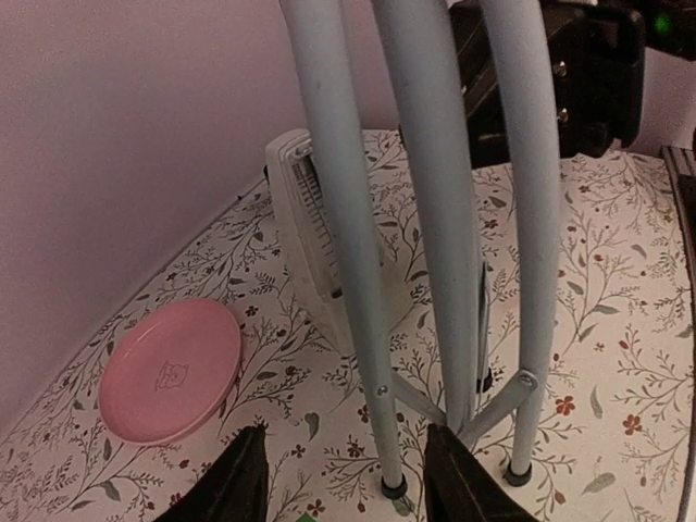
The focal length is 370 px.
Question: Find the distance between the surface at column 471, row 294 and the camera.
Answer: 0.120 m

Question: What margin of depth does the surface at column 148, row 179 have over the surface at column 132, row 432?
Answer: 0.226 m

Question: what is distance between the surface at column 177, row 364 and the surface at column 132, row 432
Answer: 0.098 m

